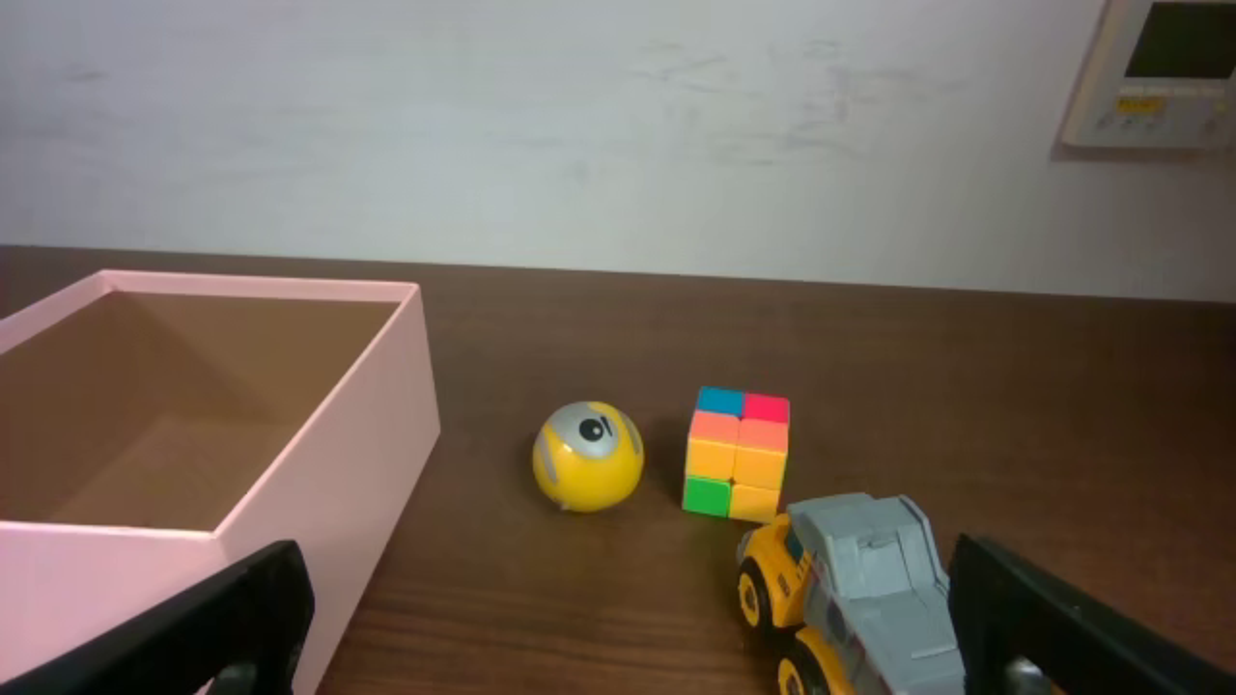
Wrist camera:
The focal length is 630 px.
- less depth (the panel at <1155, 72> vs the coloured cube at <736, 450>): the coloured cube
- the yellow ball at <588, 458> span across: 0.057 m
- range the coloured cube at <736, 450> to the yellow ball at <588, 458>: 0.074 m
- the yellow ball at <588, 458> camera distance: 0.304 m
